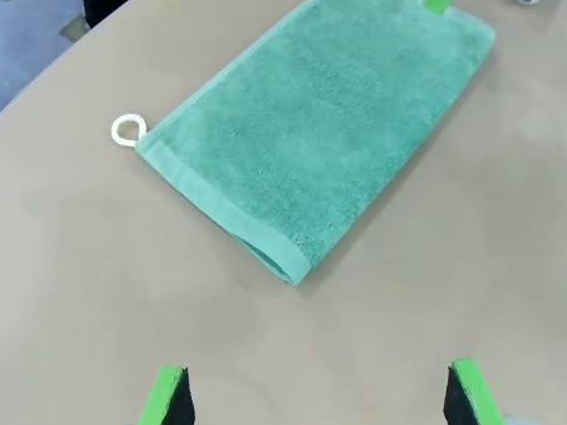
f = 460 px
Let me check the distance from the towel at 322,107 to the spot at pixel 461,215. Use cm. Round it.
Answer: 15
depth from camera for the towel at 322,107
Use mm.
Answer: 389
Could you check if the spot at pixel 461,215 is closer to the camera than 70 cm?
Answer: Yep.
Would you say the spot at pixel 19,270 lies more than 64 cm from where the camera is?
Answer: Nope.
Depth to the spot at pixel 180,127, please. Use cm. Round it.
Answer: 36
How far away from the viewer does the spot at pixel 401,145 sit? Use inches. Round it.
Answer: 15
